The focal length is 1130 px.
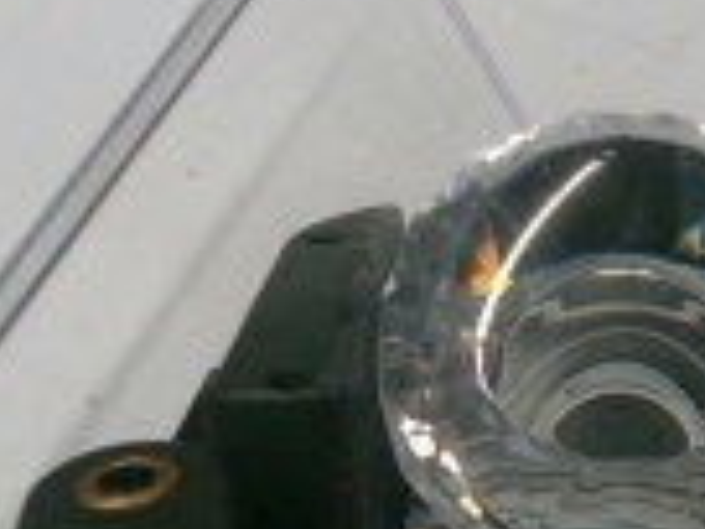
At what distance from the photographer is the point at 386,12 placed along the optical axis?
262mm

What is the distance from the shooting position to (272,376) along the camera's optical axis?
0.086 m

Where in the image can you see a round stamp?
[624, 360]

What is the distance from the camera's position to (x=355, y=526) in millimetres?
84

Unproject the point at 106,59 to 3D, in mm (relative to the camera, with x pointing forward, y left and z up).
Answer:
(272, 54, 45)

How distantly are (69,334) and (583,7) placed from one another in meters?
0.130

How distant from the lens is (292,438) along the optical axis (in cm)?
8.2

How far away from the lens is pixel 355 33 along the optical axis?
0.261 m

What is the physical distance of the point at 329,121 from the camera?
0.825 ft

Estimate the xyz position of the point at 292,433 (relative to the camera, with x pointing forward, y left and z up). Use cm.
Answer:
(8.2, 0.4, -1.2)

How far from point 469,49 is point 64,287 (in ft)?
0.326

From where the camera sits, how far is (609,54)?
0.244m

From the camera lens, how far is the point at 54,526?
7.6cm
